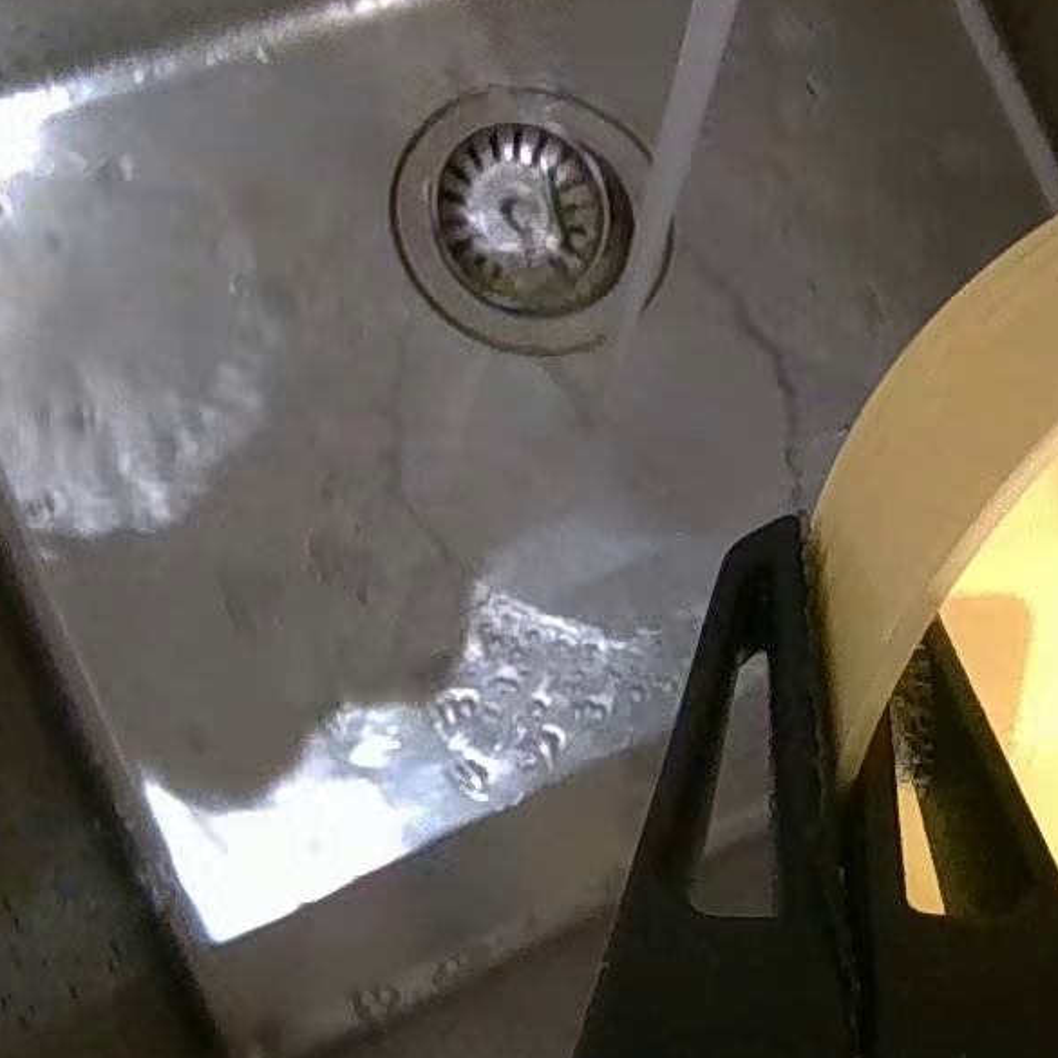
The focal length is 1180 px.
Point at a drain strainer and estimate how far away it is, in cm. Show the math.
Pixel: (518, 178)
Opposite edges: (487, 342), (537, 91)
Span in pixels = √((537 - 487)² + (342 - 91)²) = 256 px
Real span ≈ 11.2 cm
Distance from the camera = focal length × real span / span in pixels = 1180 × 11.2 / 256 = 51.6 cm
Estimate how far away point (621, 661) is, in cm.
47.5
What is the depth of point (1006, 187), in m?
0.530
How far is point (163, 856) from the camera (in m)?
0.429
